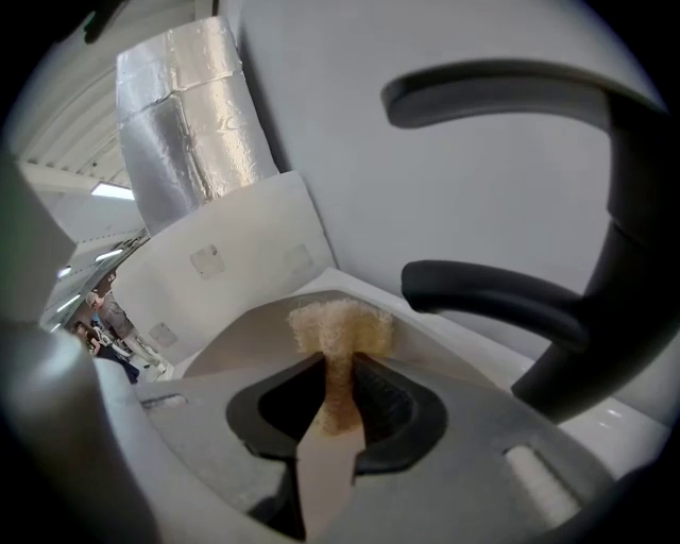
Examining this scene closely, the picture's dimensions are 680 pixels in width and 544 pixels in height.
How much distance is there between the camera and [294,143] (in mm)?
286

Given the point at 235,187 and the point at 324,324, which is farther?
the point at 235,187

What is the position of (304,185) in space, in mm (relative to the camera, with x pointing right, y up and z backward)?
(-84, 193, -328)

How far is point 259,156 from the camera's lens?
0.317 metres

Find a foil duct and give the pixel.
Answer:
(192, 117)

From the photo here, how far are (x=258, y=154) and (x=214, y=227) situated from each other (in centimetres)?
21.3

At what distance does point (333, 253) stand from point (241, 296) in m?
0.238

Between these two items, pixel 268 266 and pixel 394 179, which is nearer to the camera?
pixel 394 179

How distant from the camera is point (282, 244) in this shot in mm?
335

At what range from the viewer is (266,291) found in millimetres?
341

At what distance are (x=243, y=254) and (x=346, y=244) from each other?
21.6 cm

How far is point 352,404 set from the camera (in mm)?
98

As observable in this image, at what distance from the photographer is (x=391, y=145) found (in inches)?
5.75

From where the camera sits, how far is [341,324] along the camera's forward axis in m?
0.109

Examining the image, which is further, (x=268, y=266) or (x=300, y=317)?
(x=268, y=266)

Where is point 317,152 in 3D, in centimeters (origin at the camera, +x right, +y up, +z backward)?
(-4.5, 21.7, -25.1)

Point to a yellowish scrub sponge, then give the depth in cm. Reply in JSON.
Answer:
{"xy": [340, 324], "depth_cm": 10.9}

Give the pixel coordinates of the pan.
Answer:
(266, 340)

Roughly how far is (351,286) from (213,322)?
315 mm

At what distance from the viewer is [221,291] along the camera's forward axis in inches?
11.44
